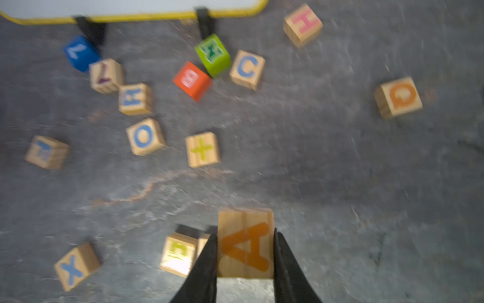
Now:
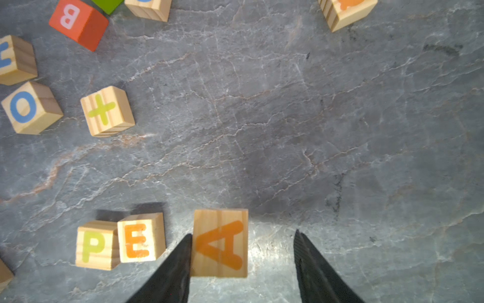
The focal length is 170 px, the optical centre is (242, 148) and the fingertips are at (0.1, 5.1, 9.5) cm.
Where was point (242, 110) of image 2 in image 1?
[305, 165]
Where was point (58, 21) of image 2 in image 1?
[180, 80]
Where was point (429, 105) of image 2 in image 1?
[461, 189]
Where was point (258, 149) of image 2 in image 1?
[315, 199]
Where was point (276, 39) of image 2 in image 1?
[338, 116]
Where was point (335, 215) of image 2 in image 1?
[376, 267]
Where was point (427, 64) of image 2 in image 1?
[459, 156]
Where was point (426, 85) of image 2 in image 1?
[458, 172]
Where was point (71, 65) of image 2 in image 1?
[177, 108]
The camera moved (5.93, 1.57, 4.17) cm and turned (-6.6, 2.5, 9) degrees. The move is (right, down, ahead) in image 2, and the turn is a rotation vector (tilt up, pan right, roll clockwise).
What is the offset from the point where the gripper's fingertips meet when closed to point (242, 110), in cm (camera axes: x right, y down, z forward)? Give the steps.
Same point in image 1: (305, 165)
Lens distortion: small
With the camera's turn undone = (305, 165) rotated by (6.6, -2.5, -9) degrees = (297, 136)
Parallax in x = 297 − 242 = 55 px
Pixels from centre = 297 − 242 = 55 px
Depth = (focal length × move right − pixels from centre × move ahead) ÷ parallax = (170 × 5.93 − 55 × 4.17) ÷ 55 = (1008.1 − 229.35) ÷ 55 = 778.75 ÷ 55 = 14.2 cm
Right of the camera ≈ 0.0 cm
Down from the camera ≈ -2.9 cm
Offset = (right, down, depth) − fingertips = (0.0, -2.9, 14.2) − (0.1, 5.1, 9.5) = (-0.1, -8.0, 4.7) cm
Between the fingers? no
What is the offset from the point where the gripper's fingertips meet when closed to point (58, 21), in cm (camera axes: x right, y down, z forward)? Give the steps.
Same point in image 1: (180, 80)
Lens distortion: small
With the camera's turn undone = (180, 80) rotated by (6.6, -2.5, -9) degrees = (156, 67)
Parallax in x = 156 − 58 = 98 px
Pixels from centre = 156 − 242 = -86 px
Depth = (focal length × move right − pixels from centre × move ahead) ÷ parallax = (170 × 5.93 − (-86) × 4.17) ÷ 98 = (1008.1 − (-358.62)) ÷ 98 = 1366.72 ÷ 98 = 13.9 cm
Right of the camera ≈ -15.2 cm
Down from the camera ≈ -9.6 cm
Offset = (right, down, depth) − fingertips = (-15.2, -9.6, 13.9) − (0.1, 5.1, 9.5) = (-15.3, -14.7, 4.4) cm
Between the fingers? no
